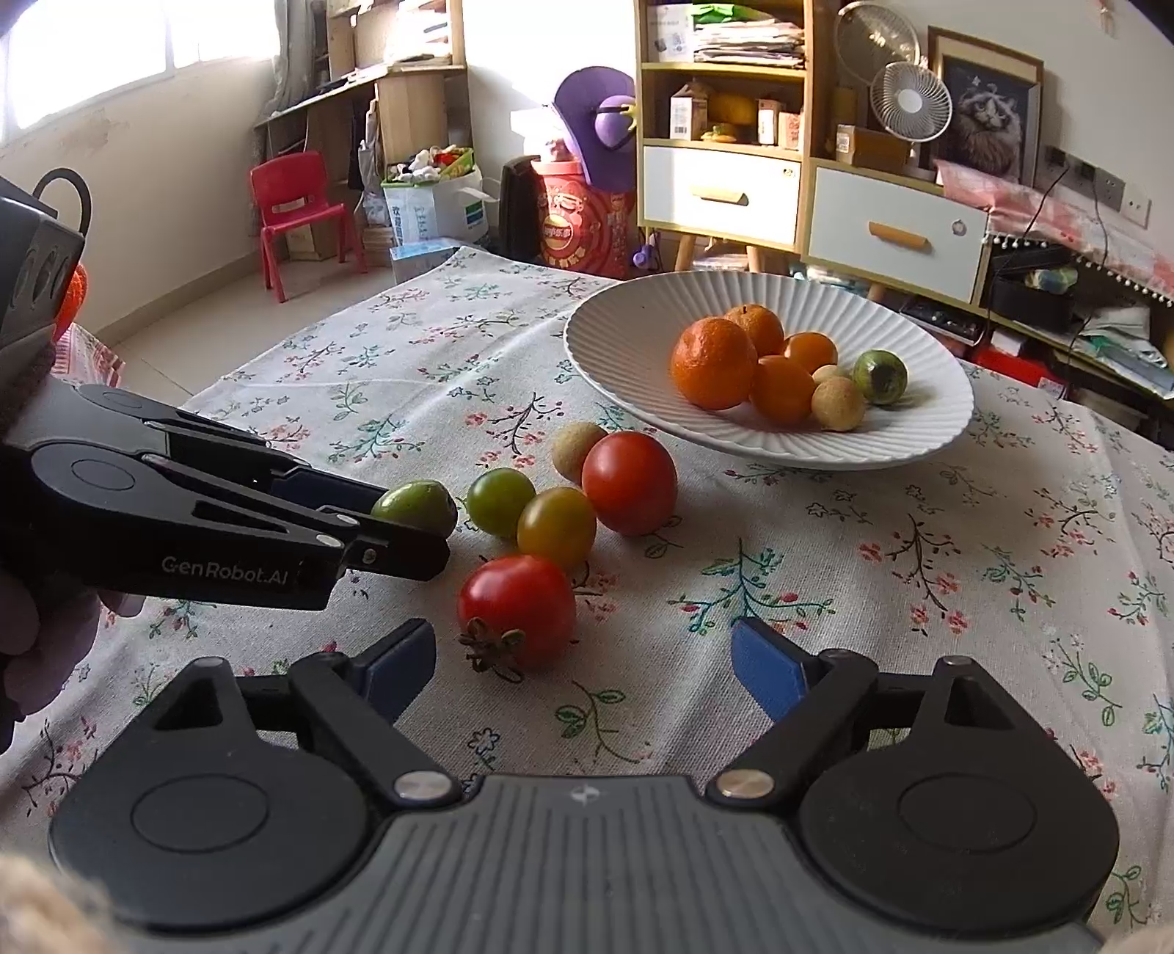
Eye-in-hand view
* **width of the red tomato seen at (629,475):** 1.3 in
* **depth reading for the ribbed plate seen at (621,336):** 10.9 in
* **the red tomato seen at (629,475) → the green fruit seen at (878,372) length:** 5.3 in
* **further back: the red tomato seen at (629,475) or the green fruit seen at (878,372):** The green fruit
